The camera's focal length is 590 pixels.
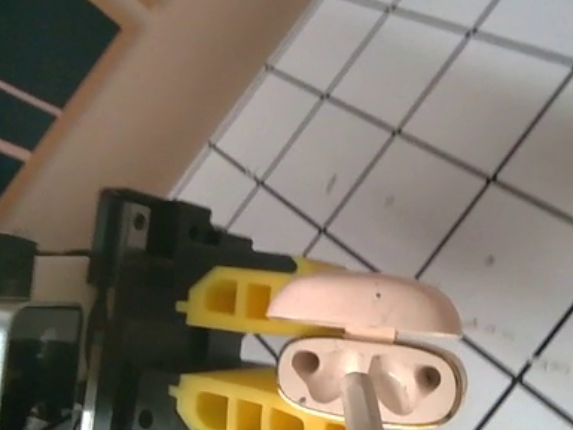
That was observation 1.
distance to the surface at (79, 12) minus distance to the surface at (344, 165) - 0.090 meters
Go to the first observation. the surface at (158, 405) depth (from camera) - 0.181 meters
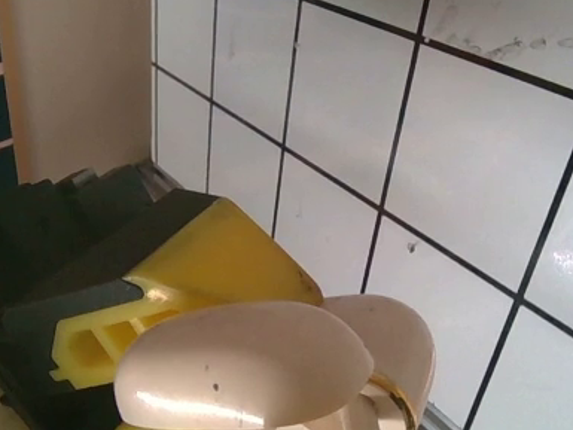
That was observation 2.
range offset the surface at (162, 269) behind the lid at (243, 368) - 0.035 meters
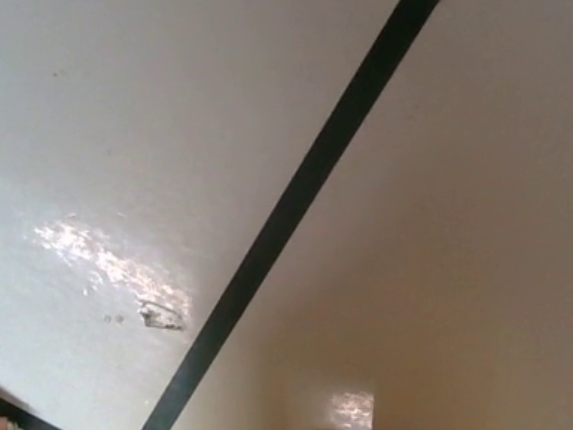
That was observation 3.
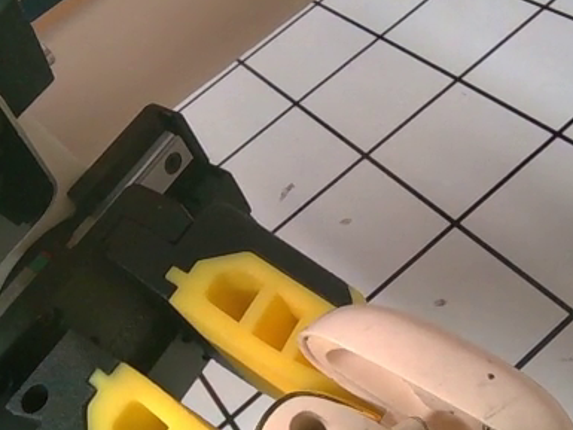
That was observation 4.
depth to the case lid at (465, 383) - 0.092 meters
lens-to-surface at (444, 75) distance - 0.487 meters
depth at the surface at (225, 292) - 0.128 meters
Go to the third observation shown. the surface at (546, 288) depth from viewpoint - 0.077 meters
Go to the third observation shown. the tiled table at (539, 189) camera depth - 0.074 meters
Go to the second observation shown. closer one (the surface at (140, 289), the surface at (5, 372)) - the surface at (140, 289)
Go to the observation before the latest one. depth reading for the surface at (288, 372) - 0.086 meters
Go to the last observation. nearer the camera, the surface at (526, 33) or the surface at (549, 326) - the surface at (549, 326)
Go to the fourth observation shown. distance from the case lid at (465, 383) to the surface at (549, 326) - 0.277 meters
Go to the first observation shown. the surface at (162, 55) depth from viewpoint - 0.647 meters
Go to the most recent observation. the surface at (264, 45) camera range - 0.604 meters
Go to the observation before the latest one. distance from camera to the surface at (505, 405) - 0.084 meters
